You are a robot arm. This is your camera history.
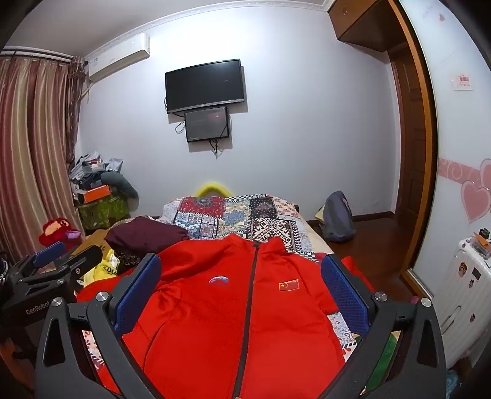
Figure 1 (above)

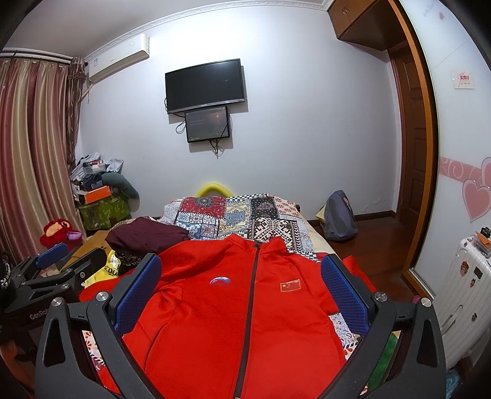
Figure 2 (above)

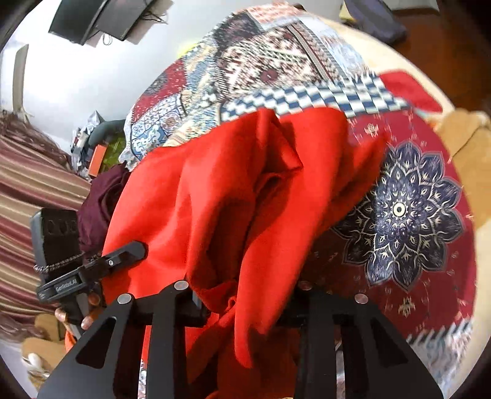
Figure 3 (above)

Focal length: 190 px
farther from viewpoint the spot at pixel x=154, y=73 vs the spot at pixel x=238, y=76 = The spot at pixel x=154, y=73.
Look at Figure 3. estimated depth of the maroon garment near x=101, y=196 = 1 foot.
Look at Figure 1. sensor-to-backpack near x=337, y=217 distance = 5 feet.
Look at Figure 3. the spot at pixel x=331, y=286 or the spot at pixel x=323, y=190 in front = The spot at pixel x=323, y=190.
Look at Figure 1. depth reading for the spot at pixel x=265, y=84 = 5 feet.
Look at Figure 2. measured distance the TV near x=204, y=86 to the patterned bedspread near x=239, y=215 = 4 feet.
